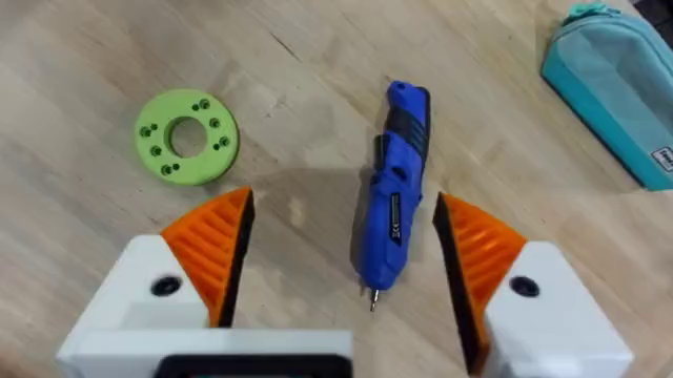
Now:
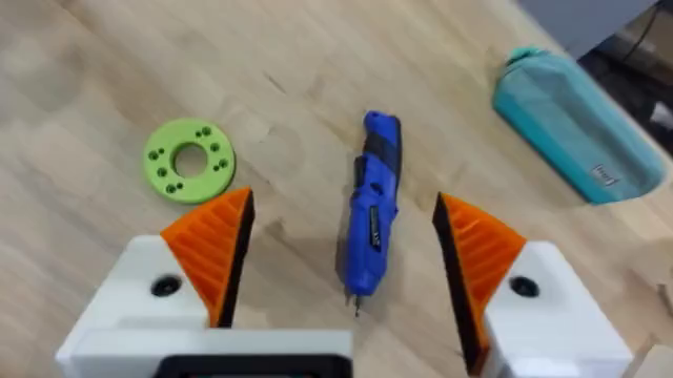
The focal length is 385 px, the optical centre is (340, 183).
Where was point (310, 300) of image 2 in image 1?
[321, 291]
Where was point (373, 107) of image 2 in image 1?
[398, 75]
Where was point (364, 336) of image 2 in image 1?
[378, 327]
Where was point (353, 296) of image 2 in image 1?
[368, 289]
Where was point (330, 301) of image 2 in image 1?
[343, 291]
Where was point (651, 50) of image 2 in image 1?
out of view
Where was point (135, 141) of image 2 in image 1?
[126, 114]
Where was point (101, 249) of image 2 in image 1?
[95, 234]
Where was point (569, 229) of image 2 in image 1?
[615, 217]
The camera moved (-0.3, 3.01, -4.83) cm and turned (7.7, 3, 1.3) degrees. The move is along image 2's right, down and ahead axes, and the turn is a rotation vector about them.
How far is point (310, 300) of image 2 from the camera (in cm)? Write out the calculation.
Same point in image 1: (321, 291)
Lens distortion: small
Without the rotation = (321, 291) rotated by (-7.7, -3, -1.3) degrees = (302, 351)
Disparity in y = 351 - 300 = 51 px
Pixels from centre = 351 - 183 = 168 px
Depth = (focal length * move down - pixels from centre * move ahead) / disparity = (385 * 3.01 - 168 * (-4.83)) / 51 = (1158.85 - (-811.44)) / 51 = 1970.29 / 51 = 38.6 cm
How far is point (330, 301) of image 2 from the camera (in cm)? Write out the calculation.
Same point in image 1: (343, 291)
Lens distortion: small
Without the rotation = (343, 291) rotated by (-7.7, -3, -1.3) degrees = (326, 350)
Disparity in y = 350 - 301 = 49 px
Pixels from centre = 350 - 183 = 167 px
Depth = (focal length * move down - pixels from centre * move ahead) / disparity = (385 * 3.01 - 167 * (-4.83)) / 49 = (1158.85 - (-806.61)) / 49 = 1965.46 / 49 = 40.1 cm
